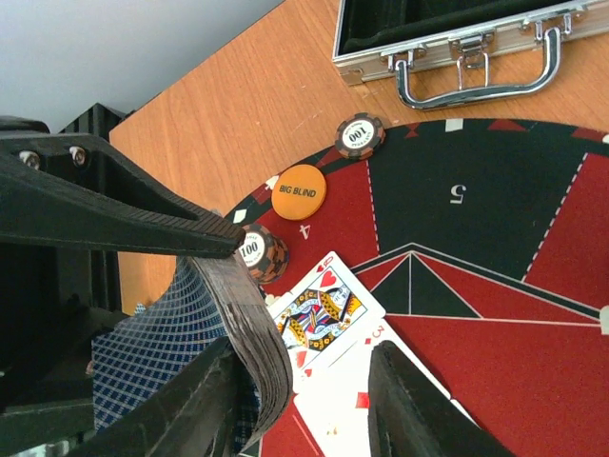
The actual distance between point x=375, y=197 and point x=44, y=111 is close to 48.5 cm.
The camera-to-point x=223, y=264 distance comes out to 11.0 cm.
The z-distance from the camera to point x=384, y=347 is 8.8 cm.
